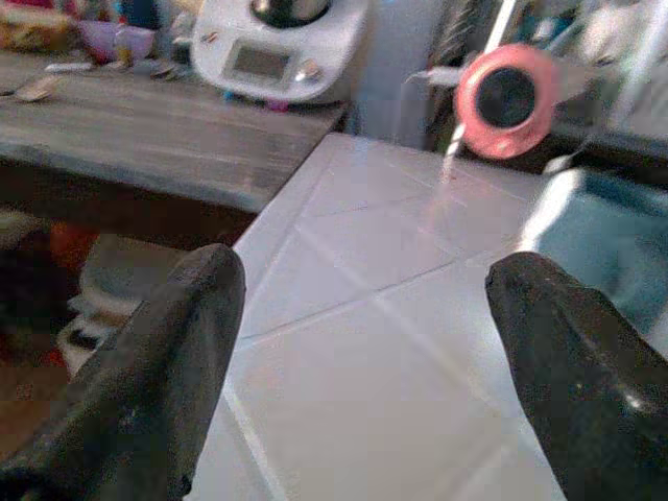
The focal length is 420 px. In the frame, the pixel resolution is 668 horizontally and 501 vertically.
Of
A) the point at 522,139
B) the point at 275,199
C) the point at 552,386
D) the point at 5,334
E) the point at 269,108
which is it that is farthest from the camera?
the point at 5,334

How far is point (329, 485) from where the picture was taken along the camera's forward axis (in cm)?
15.9

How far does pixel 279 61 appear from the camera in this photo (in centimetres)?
74.4

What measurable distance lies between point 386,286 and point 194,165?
24.9 centimetres

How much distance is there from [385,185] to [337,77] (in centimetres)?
32.2

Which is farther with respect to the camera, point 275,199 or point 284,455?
point 275,199

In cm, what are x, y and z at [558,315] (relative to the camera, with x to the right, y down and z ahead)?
(3.9, 1.3, 7.3)

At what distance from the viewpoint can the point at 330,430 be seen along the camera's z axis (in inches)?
7.16

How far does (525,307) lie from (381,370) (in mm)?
150

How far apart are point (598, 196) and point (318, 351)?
18.5 centimetres

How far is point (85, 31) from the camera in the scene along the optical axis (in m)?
0.841

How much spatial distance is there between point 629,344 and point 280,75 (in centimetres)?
75.2

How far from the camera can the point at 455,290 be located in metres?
0.316

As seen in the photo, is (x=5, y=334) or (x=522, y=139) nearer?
(x=522, y=139)

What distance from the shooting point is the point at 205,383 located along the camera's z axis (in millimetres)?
76

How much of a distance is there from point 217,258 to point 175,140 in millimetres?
449

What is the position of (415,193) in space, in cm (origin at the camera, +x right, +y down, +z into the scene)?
(9.6, -5.9, 50.4)

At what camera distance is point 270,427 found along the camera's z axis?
176 mm

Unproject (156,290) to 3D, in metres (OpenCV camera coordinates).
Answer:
(-0.033, 0.009, 0.077)

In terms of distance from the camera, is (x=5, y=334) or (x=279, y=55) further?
(x=5, y=334)

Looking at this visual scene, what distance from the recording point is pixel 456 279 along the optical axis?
33.2 cm

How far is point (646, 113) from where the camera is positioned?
646 mm

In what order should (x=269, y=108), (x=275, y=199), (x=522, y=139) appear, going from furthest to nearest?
(x=269, y=108) → (x=522, y=139) → (x=275, y=199)
